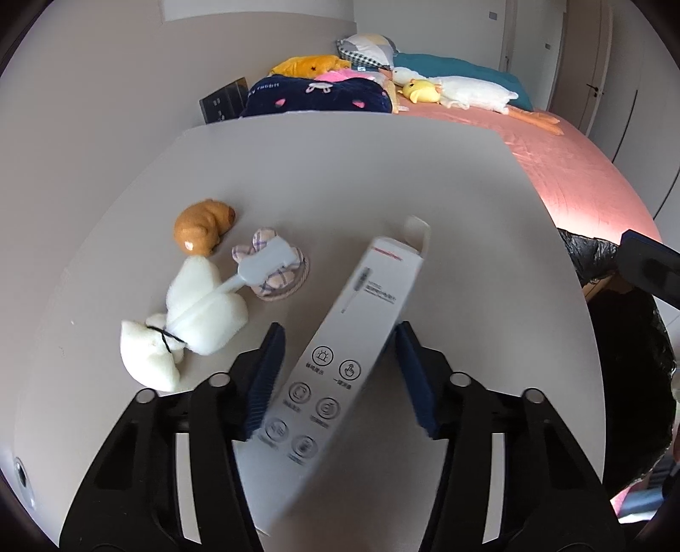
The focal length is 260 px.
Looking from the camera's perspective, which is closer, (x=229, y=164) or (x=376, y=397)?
(x=376, y=397)

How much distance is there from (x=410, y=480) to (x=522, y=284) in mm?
134

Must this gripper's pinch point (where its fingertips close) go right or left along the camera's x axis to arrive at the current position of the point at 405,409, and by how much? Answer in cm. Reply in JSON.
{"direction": "right", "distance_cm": 2.9}

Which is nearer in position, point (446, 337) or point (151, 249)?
point (446, 337)

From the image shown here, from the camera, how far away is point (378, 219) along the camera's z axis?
179 millimetres

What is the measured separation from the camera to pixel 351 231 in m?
0.17

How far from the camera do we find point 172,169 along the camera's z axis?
25.6cm

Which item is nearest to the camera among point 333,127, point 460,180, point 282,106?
point 460,180

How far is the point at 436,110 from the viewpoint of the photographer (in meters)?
1.05

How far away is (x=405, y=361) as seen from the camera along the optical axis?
0.10 m

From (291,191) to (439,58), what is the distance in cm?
189.0

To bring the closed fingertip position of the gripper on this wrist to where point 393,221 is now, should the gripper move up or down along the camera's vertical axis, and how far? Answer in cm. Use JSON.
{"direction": "up", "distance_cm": 7.0}

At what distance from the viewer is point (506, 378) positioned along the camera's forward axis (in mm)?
108

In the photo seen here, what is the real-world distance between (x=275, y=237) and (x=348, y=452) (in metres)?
0.12

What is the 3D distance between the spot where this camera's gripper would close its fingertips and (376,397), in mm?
35

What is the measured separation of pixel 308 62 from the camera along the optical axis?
51.4 centimetres

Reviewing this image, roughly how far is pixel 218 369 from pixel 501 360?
5.87 inches

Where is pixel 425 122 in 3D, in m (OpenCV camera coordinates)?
(0.109, -0.196, 0.291)

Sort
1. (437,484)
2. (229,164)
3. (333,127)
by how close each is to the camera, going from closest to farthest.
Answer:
(437,484)
(229,164)
(333,127)

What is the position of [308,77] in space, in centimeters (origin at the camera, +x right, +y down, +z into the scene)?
(-8.4, -48.6, 52.3)

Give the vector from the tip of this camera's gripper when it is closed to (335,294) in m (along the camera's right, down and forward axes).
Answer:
(-0.003, -0.022, 0.014)

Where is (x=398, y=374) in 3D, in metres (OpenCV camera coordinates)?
(0.027, 0.049, 0.116)

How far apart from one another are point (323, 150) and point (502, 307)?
212mm

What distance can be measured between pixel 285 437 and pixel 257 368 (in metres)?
0.03

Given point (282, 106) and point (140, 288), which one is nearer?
point (140, 288)

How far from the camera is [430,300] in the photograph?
0.457 feet

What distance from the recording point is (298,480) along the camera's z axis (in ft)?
0.23
